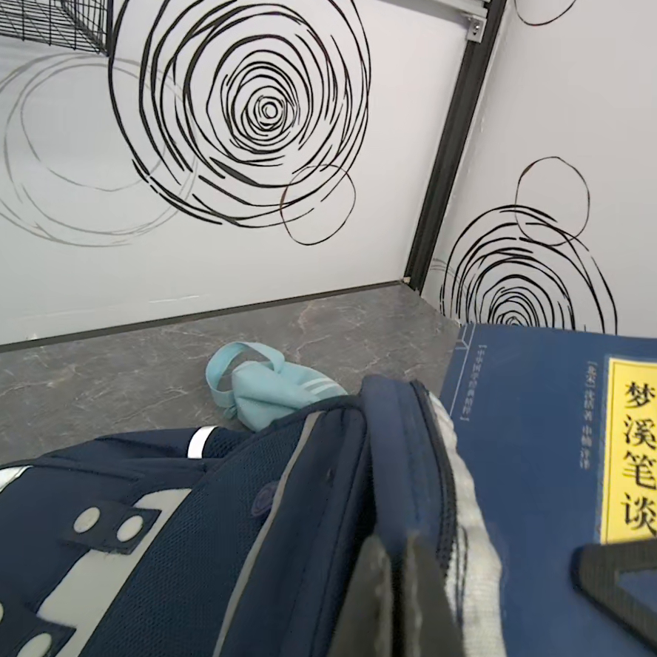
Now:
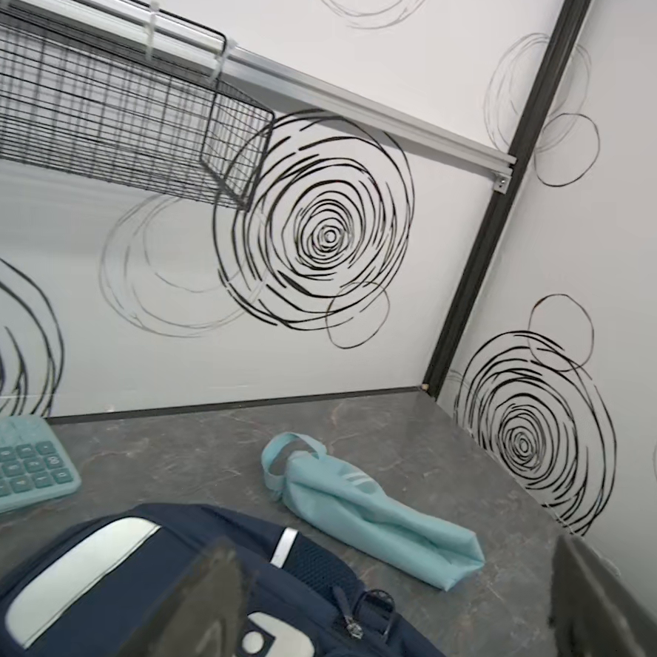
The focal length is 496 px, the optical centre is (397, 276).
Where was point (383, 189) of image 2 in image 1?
[328, 44]
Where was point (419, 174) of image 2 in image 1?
[371, 22]
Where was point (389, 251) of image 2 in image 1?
[347, 124]
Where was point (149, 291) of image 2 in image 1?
[47, 193]
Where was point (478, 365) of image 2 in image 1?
[462, 249]
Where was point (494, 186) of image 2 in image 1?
[467, 34]
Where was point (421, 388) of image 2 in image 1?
[402, 282]
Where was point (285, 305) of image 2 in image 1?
[228, 199]
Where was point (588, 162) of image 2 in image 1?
out of view
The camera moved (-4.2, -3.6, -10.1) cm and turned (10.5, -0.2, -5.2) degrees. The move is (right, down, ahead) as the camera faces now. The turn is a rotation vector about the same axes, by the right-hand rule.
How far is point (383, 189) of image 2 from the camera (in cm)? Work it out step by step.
Same point in image 1: (328, 44)
Lens distortion: small, but non-square pixels can throw off triangulation
Depth ≈ 75.9 cm
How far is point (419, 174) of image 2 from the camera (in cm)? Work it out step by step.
Same point in image 1: (371, 22)
Lens distortion: small, but non-square pixels can throw off triangulation
Depth ≈ 78.7 cm
